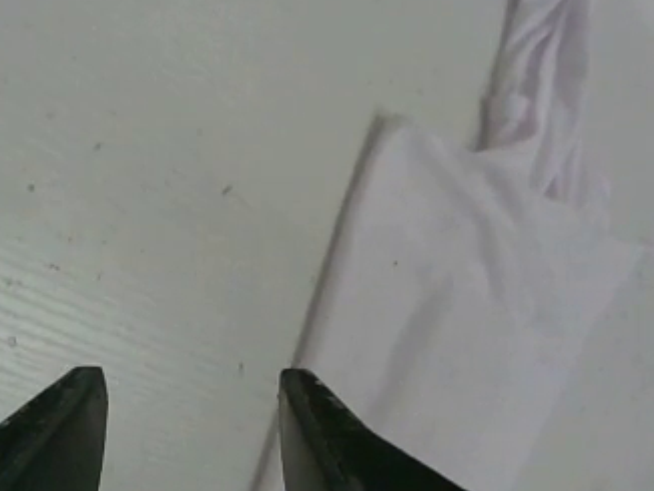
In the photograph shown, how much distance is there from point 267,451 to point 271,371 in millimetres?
30

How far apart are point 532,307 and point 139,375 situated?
0.885ft

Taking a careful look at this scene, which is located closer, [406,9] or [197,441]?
[197,441]

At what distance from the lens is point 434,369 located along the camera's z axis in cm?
37.0

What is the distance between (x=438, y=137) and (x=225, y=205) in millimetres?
149

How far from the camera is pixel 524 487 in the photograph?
422 mm

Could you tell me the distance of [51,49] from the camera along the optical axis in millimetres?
235

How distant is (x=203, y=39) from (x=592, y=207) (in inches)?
12.82

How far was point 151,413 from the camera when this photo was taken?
0.805ft

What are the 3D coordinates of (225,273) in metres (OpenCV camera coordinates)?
(-0.037, 0.010, 0.279)

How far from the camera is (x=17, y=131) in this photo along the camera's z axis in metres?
0.222

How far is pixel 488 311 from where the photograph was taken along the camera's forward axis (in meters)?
0.413

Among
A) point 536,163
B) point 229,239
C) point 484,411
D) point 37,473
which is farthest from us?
point 536,163

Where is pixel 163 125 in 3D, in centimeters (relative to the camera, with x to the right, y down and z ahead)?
(-5.6, -4.1, 26.5)

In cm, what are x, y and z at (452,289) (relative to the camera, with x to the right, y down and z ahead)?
(5.9, 2.2, 38.8)

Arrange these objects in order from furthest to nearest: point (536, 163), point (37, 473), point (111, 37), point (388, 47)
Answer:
point (536, 163), point (388, 47), point (111, 37), point (37, 473)

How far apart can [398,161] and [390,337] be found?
8.0 centimetres

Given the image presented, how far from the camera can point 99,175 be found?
0.795ft

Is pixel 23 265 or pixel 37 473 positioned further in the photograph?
pixel 23 265

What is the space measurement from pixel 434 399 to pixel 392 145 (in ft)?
0.387

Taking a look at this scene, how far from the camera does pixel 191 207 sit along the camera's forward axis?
27.0 cm

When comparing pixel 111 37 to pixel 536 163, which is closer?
pixel 111 37

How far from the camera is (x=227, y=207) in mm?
283
